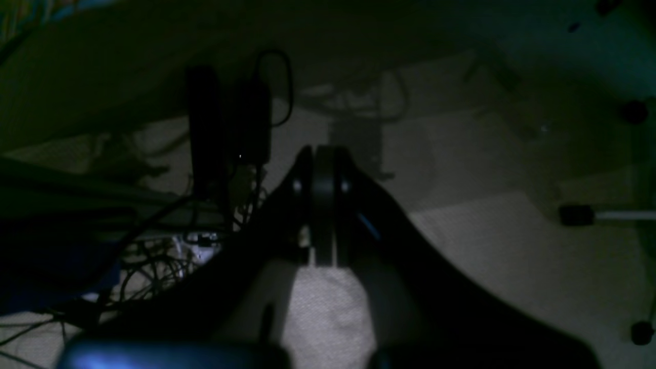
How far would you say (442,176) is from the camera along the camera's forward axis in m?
0.550

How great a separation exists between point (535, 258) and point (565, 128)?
28.9 centimetres

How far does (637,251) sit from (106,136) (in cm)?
108.8

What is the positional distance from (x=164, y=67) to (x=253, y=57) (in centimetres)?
17.4

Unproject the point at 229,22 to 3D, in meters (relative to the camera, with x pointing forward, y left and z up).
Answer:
(0.568, 0.201, 0.329)

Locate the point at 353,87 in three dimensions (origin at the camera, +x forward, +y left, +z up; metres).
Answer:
(0.566, -0.050, 0.197)

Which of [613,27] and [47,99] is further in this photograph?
[613,27]

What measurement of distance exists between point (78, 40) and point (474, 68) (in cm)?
80.5

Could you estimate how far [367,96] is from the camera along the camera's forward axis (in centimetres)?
56.5

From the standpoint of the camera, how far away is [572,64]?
2.032 ft

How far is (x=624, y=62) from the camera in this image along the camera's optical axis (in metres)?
0.632

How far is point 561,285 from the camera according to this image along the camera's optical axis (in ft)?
1.775

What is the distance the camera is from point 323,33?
577mm

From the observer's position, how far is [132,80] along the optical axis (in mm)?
542

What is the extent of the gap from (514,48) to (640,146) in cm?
35.1

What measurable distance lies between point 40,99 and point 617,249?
117.7cm

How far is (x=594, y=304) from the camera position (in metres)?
0.544

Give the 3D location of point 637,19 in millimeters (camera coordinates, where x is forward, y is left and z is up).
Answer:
(654, -739, 396)

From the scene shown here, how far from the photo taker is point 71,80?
0.531 m
